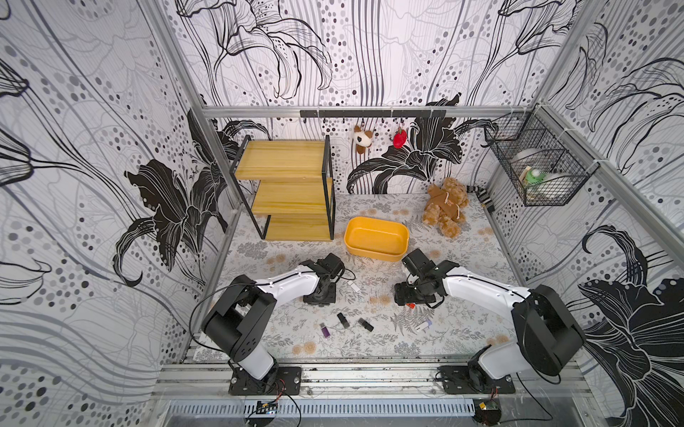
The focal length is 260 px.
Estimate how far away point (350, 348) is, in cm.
81.2
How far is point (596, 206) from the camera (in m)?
0.722
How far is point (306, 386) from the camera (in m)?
0.747
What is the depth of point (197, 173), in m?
0.946
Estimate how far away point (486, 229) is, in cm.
111.4
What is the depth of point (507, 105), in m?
0.946
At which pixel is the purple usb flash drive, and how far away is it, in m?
(325, 331), 0.845 m
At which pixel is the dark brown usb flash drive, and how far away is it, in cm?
(369, 327), 85.0 cm
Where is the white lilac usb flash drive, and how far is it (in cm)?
(428, 323), 85.2 cm
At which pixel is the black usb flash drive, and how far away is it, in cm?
(345, 322), 85.9 cm
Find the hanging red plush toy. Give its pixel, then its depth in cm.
(399, 137), 95.8 cm
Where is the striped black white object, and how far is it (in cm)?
(482, 194), 123.3 cm
